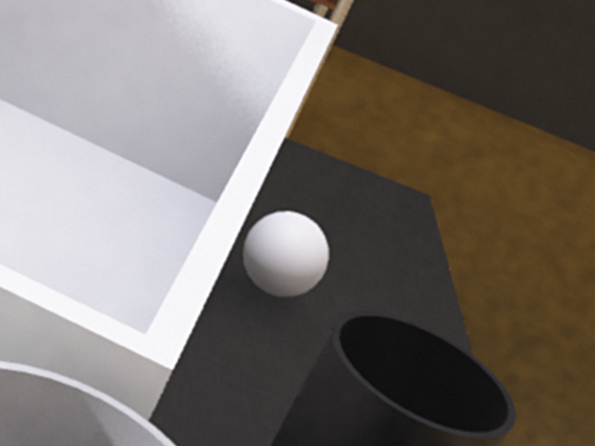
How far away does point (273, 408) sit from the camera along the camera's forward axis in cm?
63.4

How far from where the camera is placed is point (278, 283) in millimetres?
709

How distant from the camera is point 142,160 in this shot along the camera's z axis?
2.583 ft

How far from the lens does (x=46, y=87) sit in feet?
2.557

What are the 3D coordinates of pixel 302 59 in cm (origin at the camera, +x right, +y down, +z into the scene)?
(0.2, -7.7, 67.8)

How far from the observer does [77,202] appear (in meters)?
0.718

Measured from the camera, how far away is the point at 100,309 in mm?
636

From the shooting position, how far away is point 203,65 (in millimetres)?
762

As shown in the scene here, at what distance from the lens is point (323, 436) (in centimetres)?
52.4

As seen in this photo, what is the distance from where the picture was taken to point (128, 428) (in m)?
0.369
